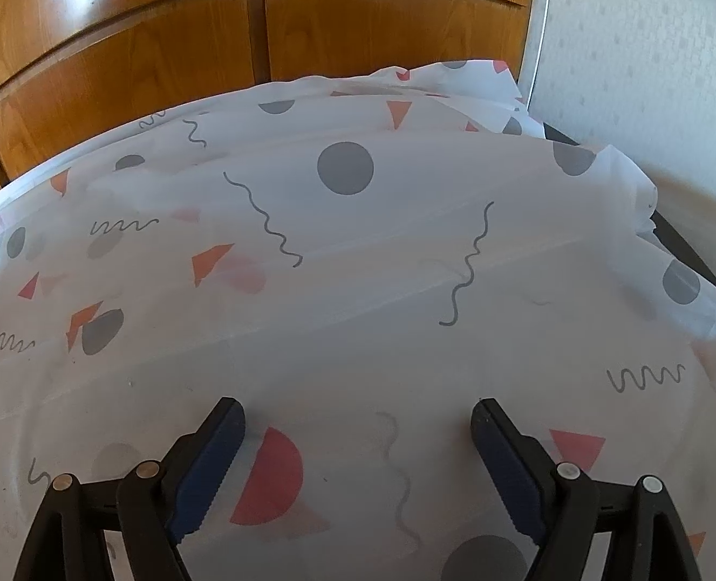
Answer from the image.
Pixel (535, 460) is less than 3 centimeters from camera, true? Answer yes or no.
no

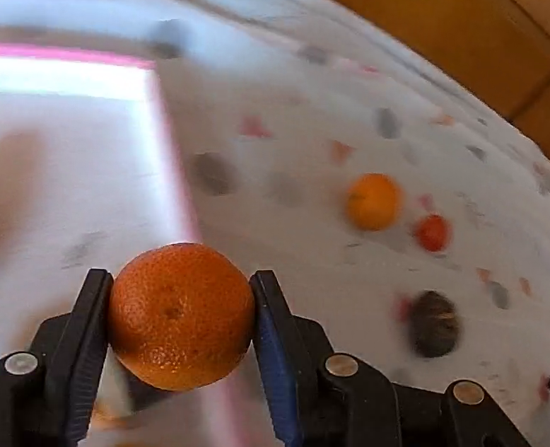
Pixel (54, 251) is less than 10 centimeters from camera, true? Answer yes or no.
no

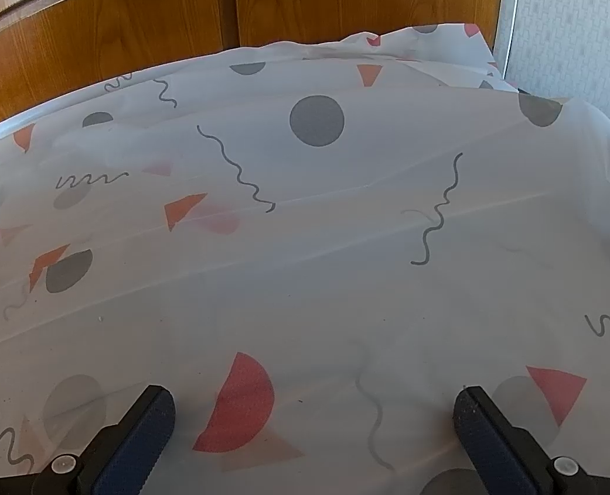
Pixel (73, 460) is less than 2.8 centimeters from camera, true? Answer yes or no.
no

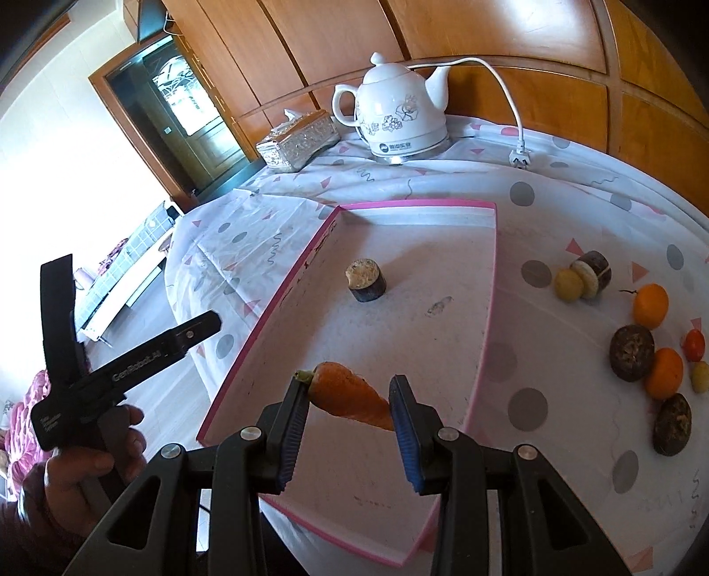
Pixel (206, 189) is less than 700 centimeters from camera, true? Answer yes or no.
yes

